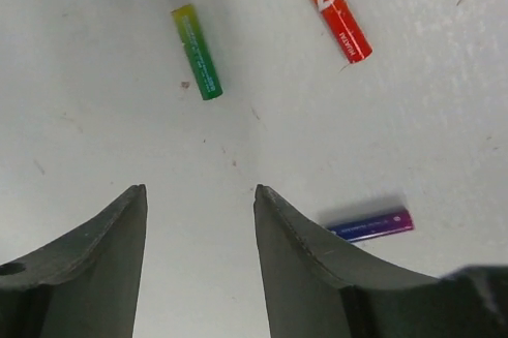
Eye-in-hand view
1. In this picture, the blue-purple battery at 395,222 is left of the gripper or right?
right
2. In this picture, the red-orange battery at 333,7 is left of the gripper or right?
right
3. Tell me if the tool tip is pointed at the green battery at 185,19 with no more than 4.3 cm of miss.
yes
